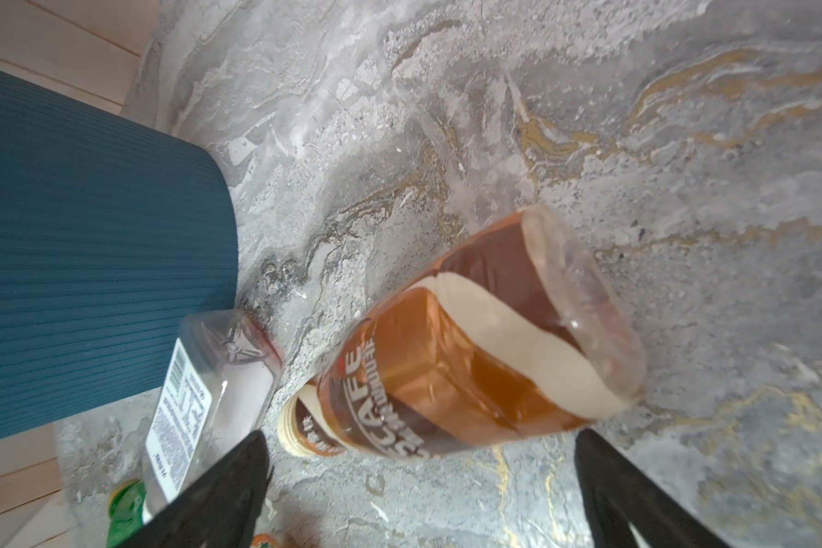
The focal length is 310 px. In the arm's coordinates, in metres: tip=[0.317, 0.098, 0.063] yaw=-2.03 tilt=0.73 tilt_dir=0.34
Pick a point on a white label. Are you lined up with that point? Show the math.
White label: pixel (185, 398)
Going straight down, the gripper lands at: (478, 392)
Offset right in the picture ≈ -0.174 m
Offset up in the picture ≈ -0.022 m
Picture right, in the arm's axes = (cos(yaw), sin(yaw)) = (cos(-2.03), sin(-2.03)) = (-0.443, -0.896)
Picture up, in the arm's axes = (-sin(yaw), cos(yaw)) = (0.896, -0.443)
Move = offset right * picture right + offset up * picture up = -0.174 * (-0.443, -0.896) + (-0.022) * (0.896, -0.443) = (0.057, 0.166) m
New position = tip + move = (0.317, 0.098) + (0.057, 0.166) = (0.374, 0.264) m
Distance to move = sqrt(0.057^2 + 0.166^2) = 0.176 m
Lined up (within 0.02 m)? 0.176 >= 0.02, so no
